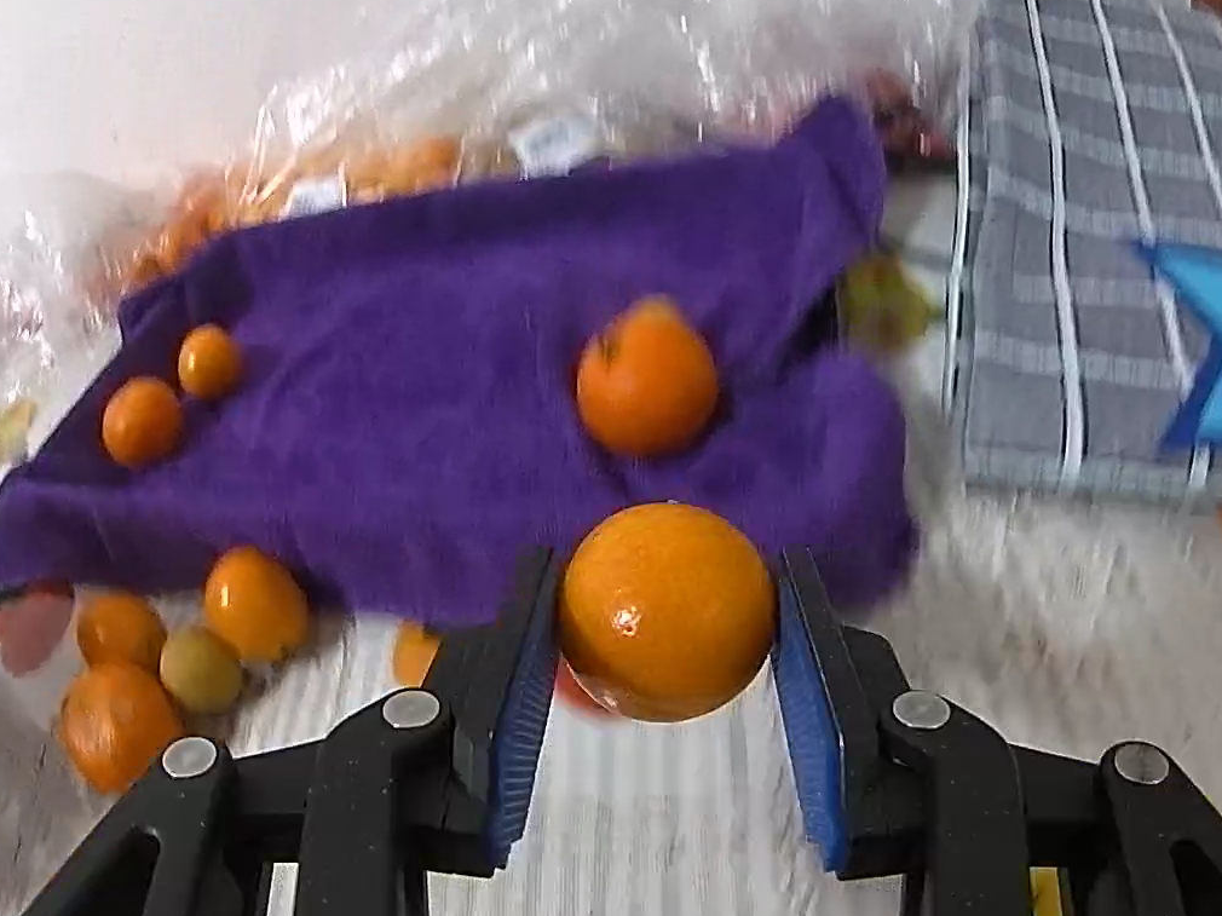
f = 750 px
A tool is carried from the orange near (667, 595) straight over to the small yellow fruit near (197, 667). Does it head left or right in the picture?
left
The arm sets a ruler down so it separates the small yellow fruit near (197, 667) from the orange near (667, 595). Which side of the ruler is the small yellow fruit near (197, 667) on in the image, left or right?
left
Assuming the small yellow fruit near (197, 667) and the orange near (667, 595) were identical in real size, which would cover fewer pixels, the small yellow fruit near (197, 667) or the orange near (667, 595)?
the small yellow fruit
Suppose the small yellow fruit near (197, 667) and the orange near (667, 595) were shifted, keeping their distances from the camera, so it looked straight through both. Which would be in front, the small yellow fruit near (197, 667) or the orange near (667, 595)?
the orange
